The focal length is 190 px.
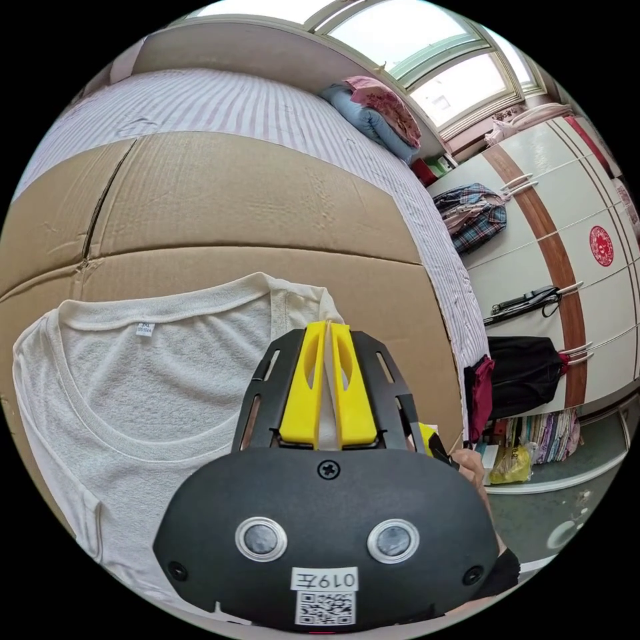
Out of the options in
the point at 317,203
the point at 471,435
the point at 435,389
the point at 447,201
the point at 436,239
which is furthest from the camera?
the point at 447,201

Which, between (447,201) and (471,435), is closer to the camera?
(471,435)

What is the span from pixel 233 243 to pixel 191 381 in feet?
0.61

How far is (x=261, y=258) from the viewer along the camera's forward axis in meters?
0.25

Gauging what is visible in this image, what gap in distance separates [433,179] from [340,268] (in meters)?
2.48

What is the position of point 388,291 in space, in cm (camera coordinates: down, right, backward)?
(-7.6, 14.9, -40.7)

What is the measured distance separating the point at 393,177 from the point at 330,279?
946 millimetres

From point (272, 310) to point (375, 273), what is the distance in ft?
0.85

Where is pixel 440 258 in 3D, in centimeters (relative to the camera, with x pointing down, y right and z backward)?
(-32.7, 58.1, -78.9)

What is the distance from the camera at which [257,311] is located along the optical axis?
22.7 centimetres

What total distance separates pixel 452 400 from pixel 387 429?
1.961 feet

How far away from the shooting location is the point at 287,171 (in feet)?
1.06

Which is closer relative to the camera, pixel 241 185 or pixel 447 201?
pixel 241 185

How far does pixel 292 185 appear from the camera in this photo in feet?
1.05

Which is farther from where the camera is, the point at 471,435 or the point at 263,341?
the point at 471,435

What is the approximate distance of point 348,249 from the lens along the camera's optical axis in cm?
36.5

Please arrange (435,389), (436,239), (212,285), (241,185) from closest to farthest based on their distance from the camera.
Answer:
(212,285) < (241,185) < (435,389) < (436,239)

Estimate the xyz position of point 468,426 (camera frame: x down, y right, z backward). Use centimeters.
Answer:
(44.5, 63.9, -60.3)

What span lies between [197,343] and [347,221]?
381 mm

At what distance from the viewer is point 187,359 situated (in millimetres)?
166

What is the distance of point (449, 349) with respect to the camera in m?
0.53

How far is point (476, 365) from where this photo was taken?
2.391ft

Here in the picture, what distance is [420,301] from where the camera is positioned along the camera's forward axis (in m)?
0.49
